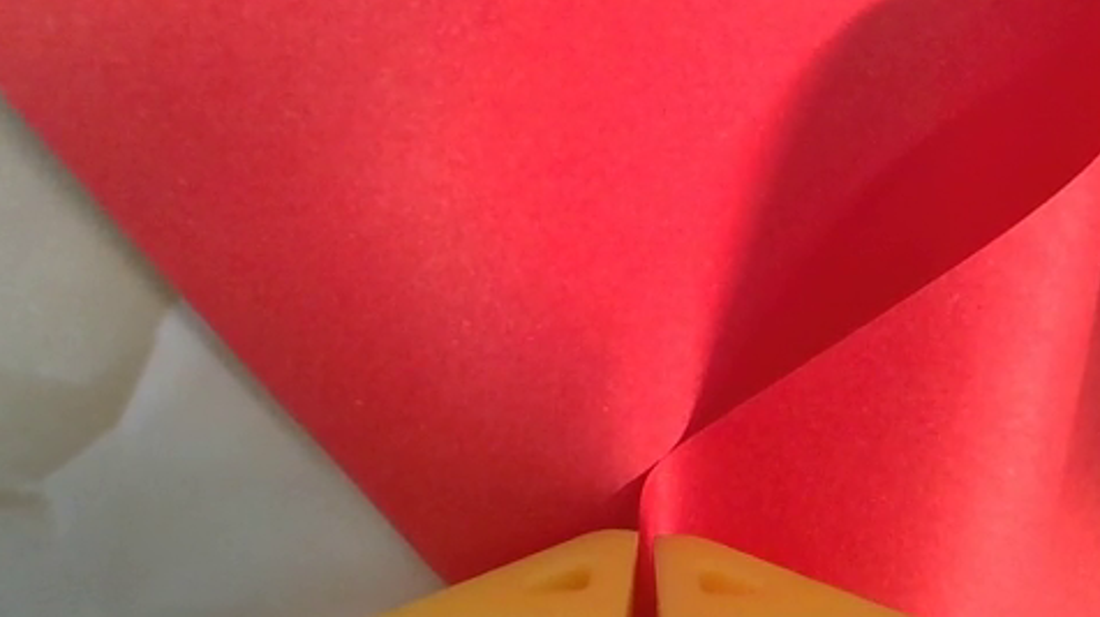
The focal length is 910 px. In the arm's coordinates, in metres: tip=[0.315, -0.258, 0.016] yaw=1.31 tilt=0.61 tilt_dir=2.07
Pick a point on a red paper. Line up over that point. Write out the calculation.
Red paper: pixel (590, 75)
Spot straight below the gripper: (636, 569)
Offset right in the picture ≈ -0.006 m
Offset up in the picture ≈ 0.051 m
Picture right, in the arm's axes = (cos(yaw), sin(yaw)) = (cos(1.31), sin(1.31)) = (0.258, 0.966)
Picture up, in the arm's axes = (-sin(yaw), cos(yaw)) = (-0.966, 0.258)
Move = offset right × picture right + offset up × picture up = -0.006 × (0.258, 0.966) + 0.051 × (-0.966, 0.258) = (-0.051, 0.007) m
New position = tip + move = (0.315, -0.258) + (-0.051, 0.007) = (0.264, -0.251) m
Distance to move = √((-0.051)² + 0.007²) = 0.051 m
Lined up before moving (within 0.02 m)? 0.051 ≥ 0.02, so no
